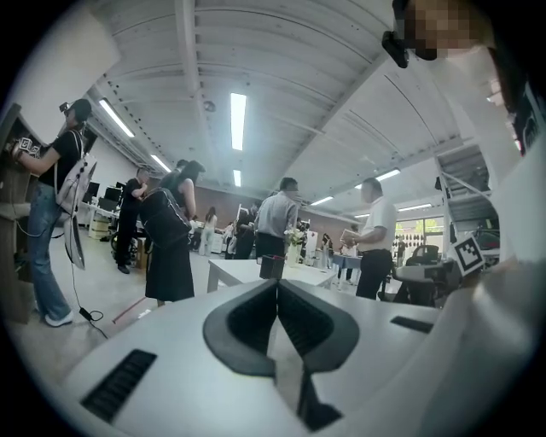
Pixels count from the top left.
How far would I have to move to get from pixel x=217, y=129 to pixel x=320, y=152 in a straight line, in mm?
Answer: 2230 millimetres
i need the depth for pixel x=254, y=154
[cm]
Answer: 298 centimetres
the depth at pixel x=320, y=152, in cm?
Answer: 253 centimetres
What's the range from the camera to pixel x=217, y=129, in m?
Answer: 2.21 metres
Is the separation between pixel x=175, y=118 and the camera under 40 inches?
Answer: no
